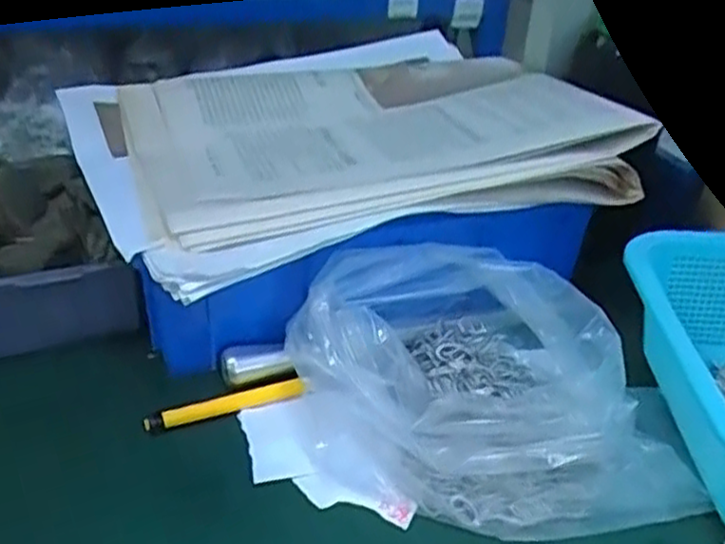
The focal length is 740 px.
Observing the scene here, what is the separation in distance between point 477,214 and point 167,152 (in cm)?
16.8

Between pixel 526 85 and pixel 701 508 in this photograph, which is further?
pixel 526 85

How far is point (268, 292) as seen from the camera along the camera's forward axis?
0.389m

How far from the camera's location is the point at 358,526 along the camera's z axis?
1.171 ft

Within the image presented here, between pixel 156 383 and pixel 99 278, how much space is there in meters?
0.072

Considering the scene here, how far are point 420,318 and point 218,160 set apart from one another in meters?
0.142

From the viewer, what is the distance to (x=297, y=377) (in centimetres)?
40.4

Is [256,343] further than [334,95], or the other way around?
[334,95]

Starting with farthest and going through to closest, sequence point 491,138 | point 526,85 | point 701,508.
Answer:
1. point 526,85
2. point 491,138
3. point 701,508

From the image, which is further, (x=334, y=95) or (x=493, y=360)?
(x=334, y=95)

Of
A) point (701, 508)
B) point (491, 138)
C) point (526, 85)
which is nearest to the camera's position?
point (701, 508)

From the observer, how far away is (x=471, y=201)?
1.309 ft

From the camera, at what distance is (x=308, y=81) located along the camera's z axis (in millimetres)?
493

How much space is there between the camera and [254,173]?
0.387m

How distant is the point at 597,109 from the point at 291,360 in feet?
0.745

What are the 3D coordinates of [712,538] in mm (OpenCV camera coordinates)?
(163, 124, 348)

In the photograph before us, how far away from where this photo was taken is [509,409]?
374 millimetres

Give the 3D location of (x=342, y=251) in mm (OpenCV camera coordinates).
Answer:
(-10, -10, 373)

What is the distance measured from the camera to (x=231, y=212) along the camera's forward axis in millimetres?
357

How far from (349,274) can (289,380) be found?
0.227ft

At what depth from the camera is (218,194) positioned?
0.357m

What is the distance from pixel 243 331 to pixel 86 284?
99 mm

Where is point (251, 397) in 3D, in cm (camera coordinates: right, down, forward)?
(-5.9, 6.7, 39.9)
